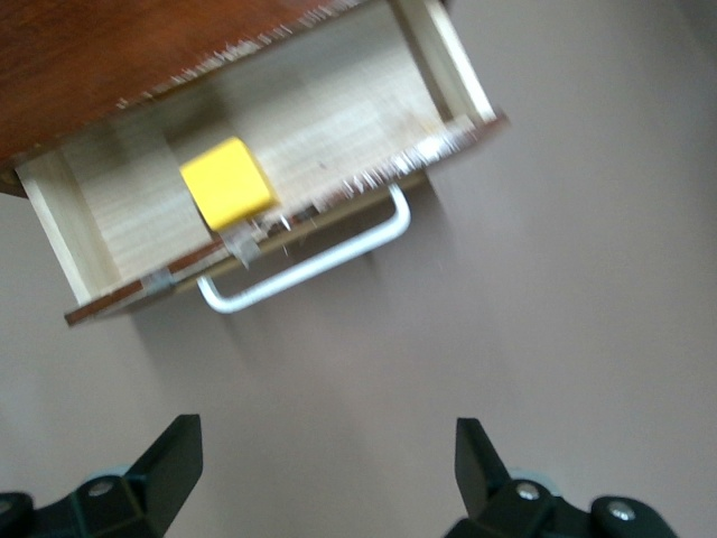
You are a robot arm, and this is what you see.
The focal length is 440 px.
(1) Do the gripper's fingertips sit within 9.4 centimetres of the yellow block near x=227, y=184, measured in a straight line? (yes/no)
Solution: No.
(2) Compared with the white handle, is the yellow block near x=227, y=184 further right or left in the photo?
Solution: Left.
